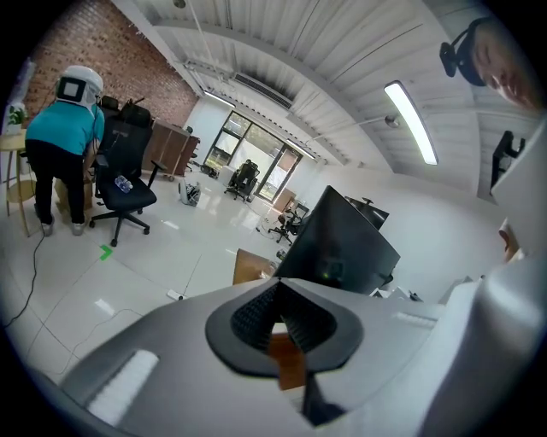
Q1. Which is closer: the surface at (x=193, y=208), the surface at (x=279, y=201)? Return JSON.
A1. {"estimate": "surface at (x=193, y=208)"}

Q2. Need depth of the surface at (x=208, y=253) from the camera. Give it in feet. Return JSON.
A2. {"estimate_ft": 4.7}

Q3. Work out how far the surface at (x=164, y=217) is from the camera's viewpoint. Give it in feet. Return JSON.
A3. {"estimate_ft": 4.7}

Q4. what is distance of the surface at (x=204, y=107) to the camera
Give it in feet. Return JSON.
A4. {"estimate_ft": 12.4}

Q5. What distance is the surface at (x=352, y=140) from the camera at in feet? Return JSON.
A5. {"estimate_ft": 8.5}

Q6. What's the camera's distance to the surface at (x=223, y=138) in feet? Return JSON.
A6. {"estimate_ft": 15.0}

